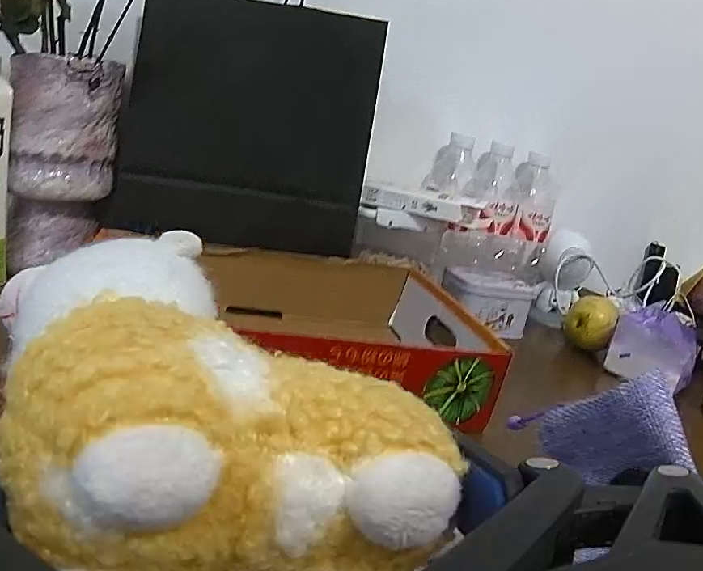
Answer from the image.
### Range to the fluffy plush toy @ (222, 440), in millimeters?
The fluffy plush toy @ (222, 440) sits about 85 mm away.

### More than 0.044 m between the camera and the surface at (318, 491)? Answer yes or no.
Yes.

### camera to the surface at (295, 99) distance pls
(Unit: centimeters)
About 58.6 cm.

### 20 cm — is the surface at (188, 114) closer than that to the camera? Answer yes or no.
No.

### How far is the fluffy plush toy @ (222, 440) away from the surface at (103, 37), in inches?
Just about 26.1 in.

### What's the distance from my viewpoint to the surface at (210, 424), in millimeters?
85 mm, roughly.

